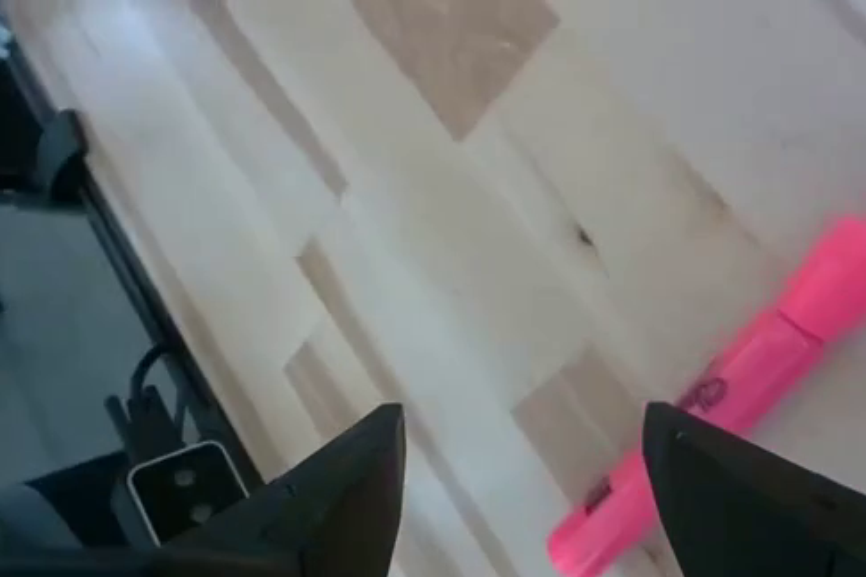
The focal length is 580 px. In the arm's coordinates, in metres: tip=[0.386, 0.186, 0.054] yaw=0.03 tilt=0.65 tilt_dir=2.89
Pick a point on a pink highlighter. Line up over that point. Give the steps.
Pink highlighter: at (861, 266)
Going straight down, the gripper lands at: (642, 356)
Gap right in the image ≈ 0.048 m
Gap up in the image ≈ 0.029 m
Image right, in the arm's axes = (cos(yaw), sin(yaw)) = (cos(0.03), sin(0.03)) = (1.000, 0.030)
Image up, in the arm's axes = (-sin(yaw), cos(yaw)) = (-0.030, 1.000)
Move = gap right × image right + gap up × image up = 0.048 × (1.000, 0.030) + 0.029 × (-0.030, 1.000) = (0.047, 0.030) m
Goal = tip + move = (0.386, 0.186) + (0.047, 0.030) = (0.433, 0.216) m
Length of the move = √(0.047² + 0.030²) = 0.056 m
Lined up before moving (within 0.02 m)? 0.056 ≥ 0.02, so no
